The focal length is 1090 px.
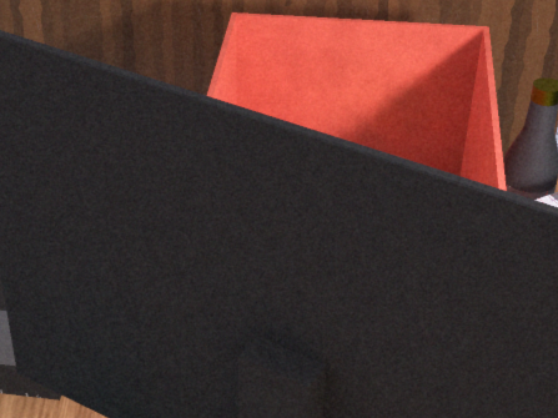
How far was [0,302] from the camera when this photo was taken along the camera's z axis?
101.5cm

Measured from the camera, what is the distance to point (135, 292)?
81.0cm

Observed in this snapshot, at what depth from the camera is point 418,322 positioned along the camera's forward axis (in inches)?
26.70

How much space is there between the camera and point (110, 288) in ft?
2.704
